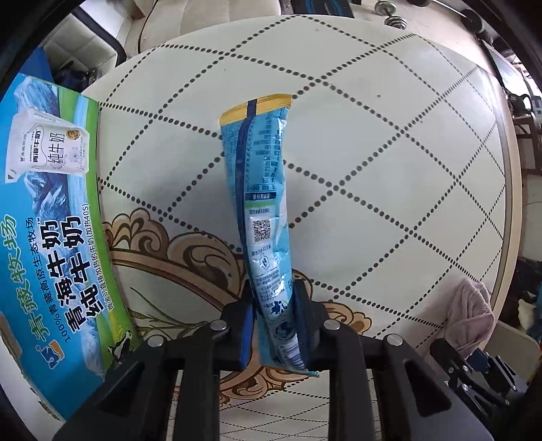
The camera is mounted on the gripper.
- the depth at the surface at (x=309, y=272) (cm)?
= 12.2
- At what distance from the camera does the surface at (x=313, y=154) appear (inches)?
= 4.3
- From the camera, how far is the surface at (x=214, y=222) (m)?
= 0.118
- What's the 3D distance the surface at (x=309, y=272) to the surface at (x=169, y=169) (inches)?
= 4.2
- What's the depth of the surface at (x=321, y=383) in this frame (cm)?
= 14.4
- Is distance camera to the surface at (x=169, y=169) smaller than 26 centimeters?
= Yep
